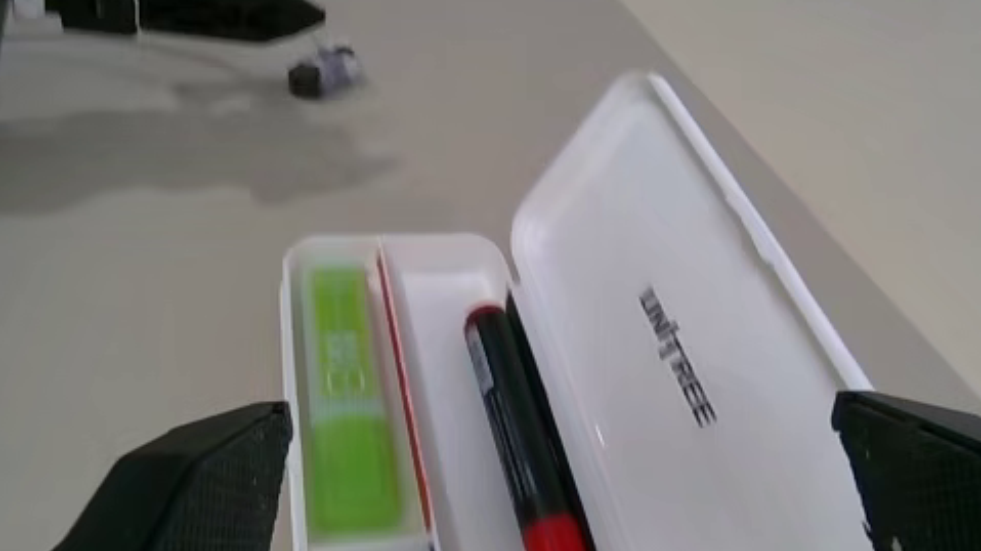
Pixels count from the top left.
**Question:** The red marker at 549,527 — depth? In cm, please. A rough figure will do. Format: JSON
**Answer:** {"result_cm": 24}

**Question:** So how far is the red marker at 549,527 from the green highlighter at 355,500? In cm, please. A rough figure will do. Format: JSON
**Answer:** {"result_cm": 6}

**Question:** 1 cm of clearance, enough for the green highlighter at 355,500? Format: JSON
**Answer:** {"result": false}

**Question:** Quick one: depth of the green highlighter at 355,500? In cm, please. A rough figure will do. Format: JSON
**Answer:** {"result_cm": 24}

